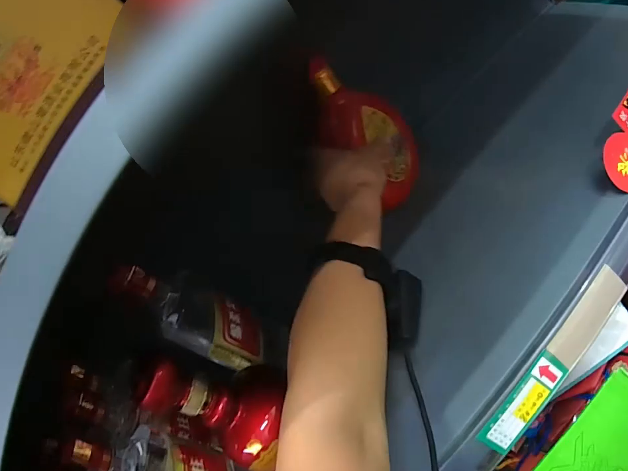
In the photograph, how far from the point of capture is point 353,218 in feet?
1.177

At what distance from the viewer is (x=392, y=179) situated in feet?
1.634

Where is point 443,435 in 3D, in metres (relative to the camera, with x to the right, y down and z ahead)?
(0.108, 0.176, 0.317)

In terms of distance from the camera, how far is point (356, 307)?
29.5cm

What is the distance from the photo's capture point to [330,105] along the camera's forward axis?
0.438 meters

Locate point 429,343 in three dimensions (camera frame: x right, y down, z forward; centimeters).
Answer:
(11.1, 10.5, 37.8)

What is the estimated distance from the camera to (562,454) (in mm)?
276

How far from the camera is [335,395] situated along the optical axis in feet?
0.768

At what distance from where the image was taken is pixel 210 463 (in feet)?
1.152

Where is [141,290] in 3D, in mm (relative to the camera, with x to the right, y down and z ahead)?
(-175, 48, 383)

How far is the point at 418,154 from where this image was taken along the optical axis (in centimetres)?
52.9

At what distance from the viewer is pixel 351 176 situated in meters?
0.393
